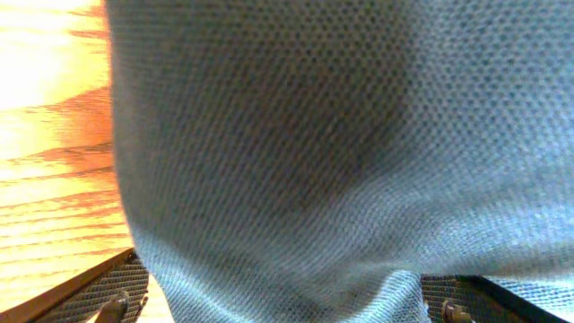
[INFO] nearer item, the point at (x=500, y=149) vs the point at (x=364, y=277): The point at (x=500, y=149).
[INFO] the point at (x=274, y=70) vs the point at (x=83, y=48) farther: The point at (x=83, y=48).
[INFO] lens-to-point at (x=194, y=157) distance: 6.8 cm.
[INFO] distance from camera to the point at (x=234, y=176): 6.8 cm.
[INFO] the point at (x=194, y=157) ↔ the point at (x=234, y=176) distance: 1.1 cm.
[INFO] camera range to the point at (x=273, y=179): 6.8 cm.
